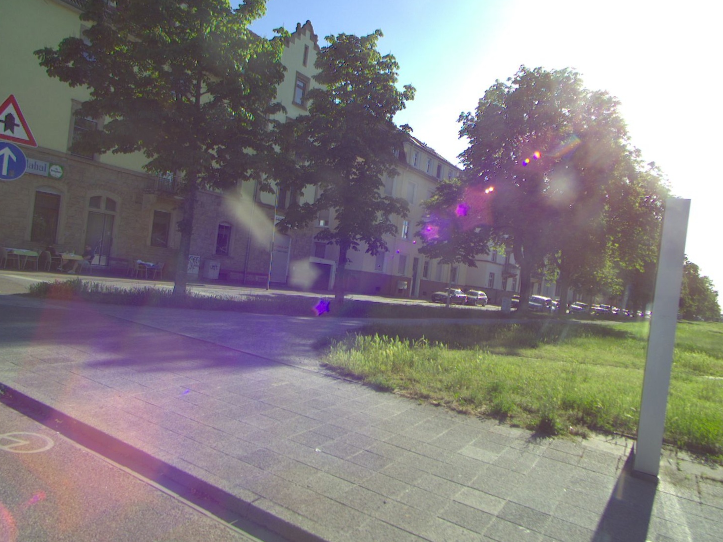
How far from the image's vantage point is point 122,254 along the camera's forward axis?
2465cm

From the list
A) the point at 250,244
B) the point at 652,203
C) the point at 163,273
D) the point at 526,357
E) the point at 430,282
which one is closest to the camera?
the point at 526,357

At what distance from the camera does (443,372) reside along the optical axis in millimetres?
6757

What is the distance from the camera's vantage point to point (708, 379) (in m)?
11.0

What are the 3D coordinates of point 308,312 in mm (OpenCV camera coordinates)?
(-1573, 1180, 14496)

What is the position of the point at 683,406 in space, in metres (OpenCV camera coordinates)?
(4.59, 1.86, 6.93)

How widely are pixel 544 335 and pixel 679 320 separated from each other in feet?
44.4

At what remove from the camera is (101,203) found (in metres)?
23.7

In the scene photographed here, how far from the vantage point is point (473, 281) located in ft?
203

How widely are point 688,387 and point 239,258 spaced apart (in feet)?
83.5

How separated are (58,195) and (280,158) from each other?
15.3 m

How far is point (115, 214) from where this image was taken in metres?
24.2

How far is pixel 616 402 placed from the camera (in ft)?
22.5

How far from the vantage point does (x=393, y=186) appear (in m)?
43.4

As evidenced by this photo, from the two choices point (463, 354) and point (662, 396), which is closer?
point (662, 396)

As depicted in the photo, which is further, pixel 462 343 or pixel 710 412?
pixel 462 343

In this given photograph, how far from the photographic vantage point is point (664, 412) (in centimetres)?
416

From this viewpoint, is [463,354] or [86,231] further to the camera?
[86,231]

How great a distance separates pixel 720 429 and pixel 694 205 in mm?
2881

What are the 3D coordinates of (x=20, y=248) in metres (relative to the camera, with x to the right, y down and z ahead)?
(-14.77, -0.93, 21.14)

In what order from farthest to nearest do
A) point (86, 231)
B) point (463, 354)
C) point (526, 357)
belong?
1. point (86, 231)
2. point (526, 357)
3. point (463, 354)

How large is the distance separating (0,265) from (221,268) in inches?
445

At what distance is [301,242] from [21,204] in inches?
669
